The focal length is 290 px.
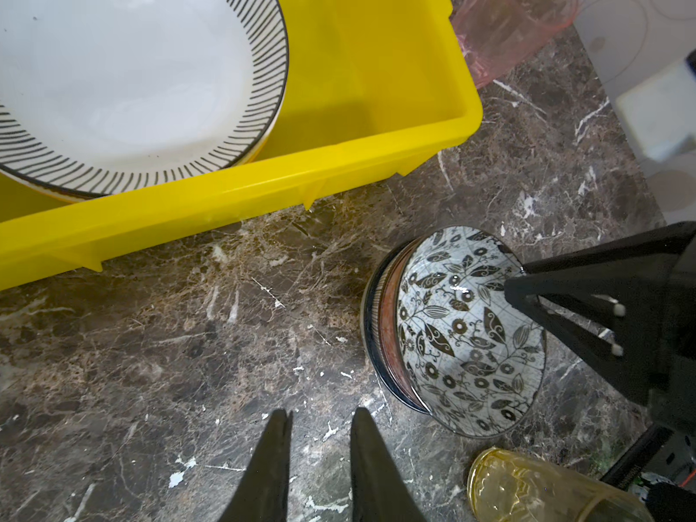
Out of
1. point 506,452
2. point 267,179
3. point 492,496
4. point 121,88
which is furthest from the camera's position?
point 506,452

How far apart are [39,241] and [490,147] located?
0.373m

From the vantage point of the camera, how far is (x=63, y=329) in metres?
0.177

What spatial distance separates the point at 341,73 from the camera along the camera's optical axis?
27.6 centimetres

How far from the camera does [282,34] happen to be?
19.3 cm

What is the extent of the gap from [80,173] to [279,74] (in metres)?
0.134

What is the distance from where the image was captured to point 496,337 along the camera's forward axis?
226mm

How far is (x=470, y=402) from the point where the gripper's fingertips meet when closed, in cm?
14.3

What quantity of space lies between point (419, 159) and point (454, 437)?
0.741ft

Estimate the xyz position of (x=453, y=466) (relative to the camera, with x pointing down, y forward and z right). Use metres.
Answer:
(0.167, 0.266, 0.091)

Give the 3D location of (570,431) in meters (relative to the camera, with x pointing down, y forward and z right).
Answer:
(0.160, 0.318, 0.221)

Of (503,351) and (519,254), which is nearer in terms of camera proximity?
(503,351)

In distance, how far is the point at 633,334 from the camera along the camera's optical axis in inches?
5.90

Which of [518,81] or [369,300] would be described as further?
[518,81]

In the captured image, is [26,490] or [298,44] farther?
[298,44]

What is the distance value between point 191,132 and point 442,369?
237 mm

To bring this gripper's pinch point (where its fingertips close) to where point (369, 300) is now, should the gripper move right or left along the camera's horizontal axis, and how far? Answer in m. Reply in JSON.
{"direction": "right", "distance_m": 0.023}

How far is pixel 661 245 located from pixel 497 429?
0.121m

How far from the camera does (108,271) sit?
0.627ft

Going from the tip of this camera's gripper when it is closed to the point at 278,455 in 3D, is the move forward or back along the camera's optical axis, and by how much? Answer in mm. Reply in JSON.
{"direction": "back", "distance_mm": 22}

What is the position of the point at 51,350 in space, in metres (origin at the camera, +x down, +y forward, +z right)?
(0.055, 0.174, -0.195)

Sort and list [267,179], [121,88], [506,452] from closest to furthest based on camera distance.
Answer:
1. [267,179]
2. [121,88]
3. [506,452]

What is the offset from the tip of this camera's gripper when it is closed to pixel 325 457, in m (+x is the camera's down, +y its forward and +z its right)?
(0.092, 0.134, -0.009)

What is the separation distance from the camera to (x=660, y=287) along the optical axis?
0.135m

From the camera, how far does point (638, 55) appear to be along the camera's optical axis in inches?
17.31

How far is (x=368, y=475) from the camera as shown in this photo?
68 mm

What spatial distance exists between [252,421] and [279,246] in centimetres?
12.6
